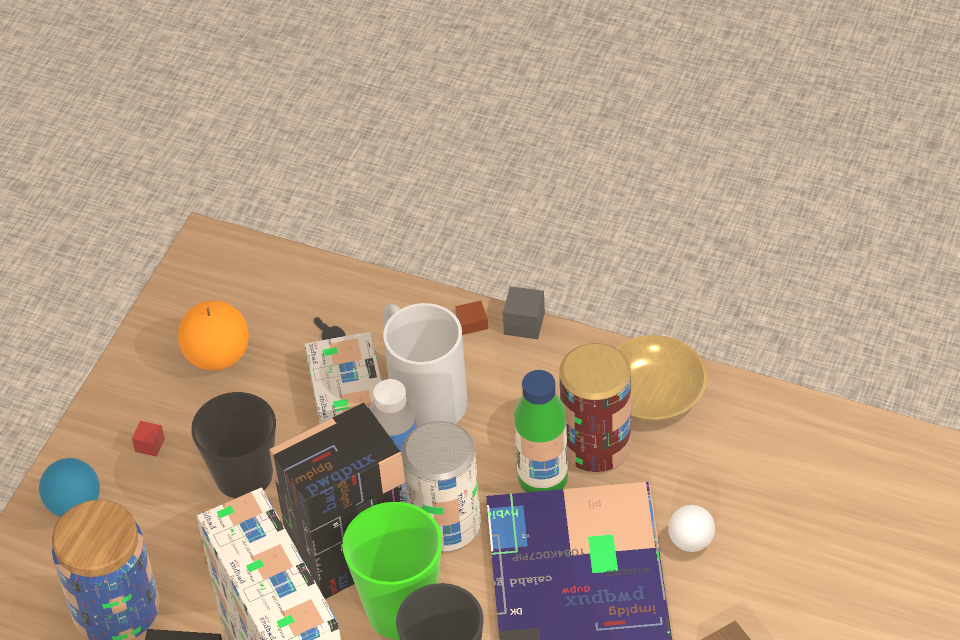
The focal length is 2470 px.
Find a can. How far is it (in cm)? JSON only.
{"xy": [596, 406], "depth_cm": 226.2}
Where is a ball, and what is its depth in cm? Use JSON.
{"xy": [68, 485], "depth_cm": 230.1}
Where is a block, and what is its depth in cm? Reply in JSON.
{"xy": [148, 438], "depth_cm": 236.9}
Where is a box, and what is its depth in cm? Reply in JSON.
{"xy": [334, 488], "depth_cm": 215.7}
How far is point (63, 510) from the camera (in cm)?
230.8
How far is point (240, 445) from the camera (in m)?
2.371
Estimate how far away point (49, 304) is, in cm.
343.8
